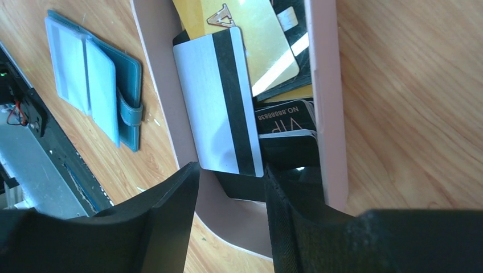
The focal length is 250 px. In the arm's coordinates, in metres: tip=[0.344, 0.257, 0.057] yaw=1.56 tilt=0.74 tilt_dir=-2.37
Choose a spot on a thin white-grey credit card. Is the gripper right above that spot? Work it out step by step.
Thin white-grey credit card: pixel (210, 55)
Going straight down, the gripper lands at: (235, 162)
Error right in the image ≈ -0.017 m
Error up in the image ≈ 0.064 m
Image right, in the arm's axes = (cos(yaw), sin(yaw)) = (cos(1.56), sin(1.56)) = (0.011, 1.000)
Image up, in the arm's axes = (-sin(yaw), cos(yaw)) = (-1.000, 0.011)
Move = error right × image right + error up × image up = -0.017 × (0.011, 1.000) + 0.064 × (-1.000, 0.011) = (-0.064, -0.016) m
Target = tip + move = (0.344, 0.257) + (-0.064, -0.016) = (0.280, 0.241) m
Length of the move = √((-0.064)² + (-0.016)²) = 0.066 m
Lined up (within 0.02 m)? 0.066 ≥ 0.02, so no
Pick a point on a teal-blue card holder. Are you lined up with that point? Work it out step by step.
Teal-blue card holder: pixel (98, 72)
Going straight down, the gripper lands at: (235, 162)
Error right in the image ≈ -0.170 m
Error up in the image ≈ 0.043 m
Image right, in the arm's axes = (cos(yaw), sin(yaw)) = (cos(1.56), sin(1.56)) = (0.011, 1.000)
Image up, in the arm's axes = (-sin(yaw), cos(yaw)) = (-1.000, 0.011)
Move = error right × image right + error up × image up = -0.170 × (0.011, 1.000) + 0.043 × (-1.000, 0.011) = (-0.045, -0.170) m
Target = tip + move = (0.344, 0.257) + (-0.045, -0.170) = (0.299, 0.087) m
Length of the move = √((-0.045)² + (-0.170)²) = 0.176 m
Lined up (within 0.02 m)? 0.176 ≥ 0.02, so no
